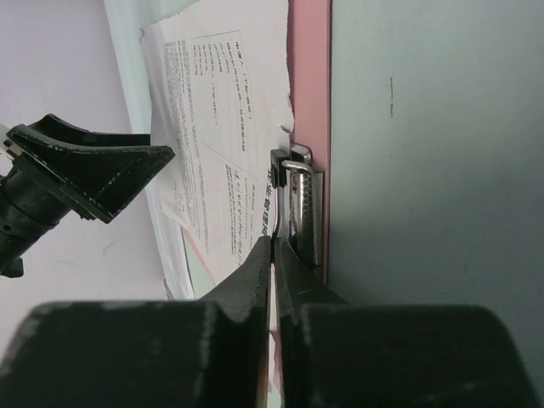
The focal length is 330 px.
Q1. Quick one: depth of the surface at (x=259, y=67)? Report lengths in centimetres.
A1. Looks like 13.4 centimetres.

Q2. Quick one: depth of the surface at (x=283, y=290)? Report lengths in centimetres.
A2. Looks like 8.7 centimetres.

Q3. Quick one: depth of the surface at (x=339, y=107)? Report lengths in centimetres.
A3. Looks like 9.4 centimetres.

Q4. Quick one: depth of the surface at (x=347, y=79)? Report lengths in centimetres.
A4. Looks like 8.9 centimetres.

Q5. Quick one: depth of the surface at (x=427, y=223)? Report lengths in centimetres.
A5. Looks like 7.4 centimetres.

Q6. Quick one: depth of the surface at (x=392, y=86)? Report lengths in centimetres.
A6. Looks like 7.5 centimetres.

